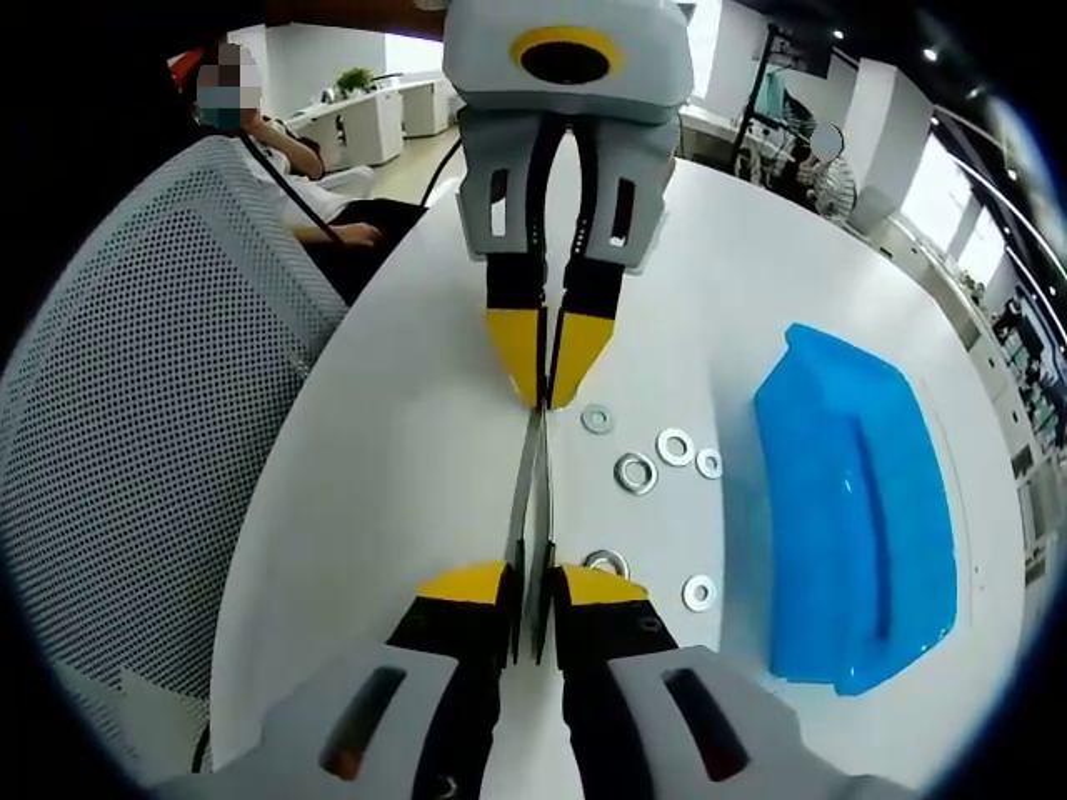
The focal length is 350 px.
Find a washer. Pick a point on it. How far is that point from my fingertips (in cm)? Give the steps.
Where the fingertips would meet: at (546, 568), depth ≈ 12.5 cm
Washer: at (639, 487), depth ≈ 14.2 cm
Ahead = object depth − fingertip depth = 14.2 − 12.5 = 1.7 cm
Right of the fingertips ≈ 4.0 cm
Down from the fingertips ≈ -2.8 cm
Straight-line distance = √(ahead² + right² + down²) = √(1.7² + 4.0² + (-2.8)²) = 5.2 cm
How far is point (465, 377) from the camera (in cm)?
17.0
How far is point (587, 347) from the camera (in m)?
0.137
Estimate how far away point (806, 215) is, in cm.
43.7
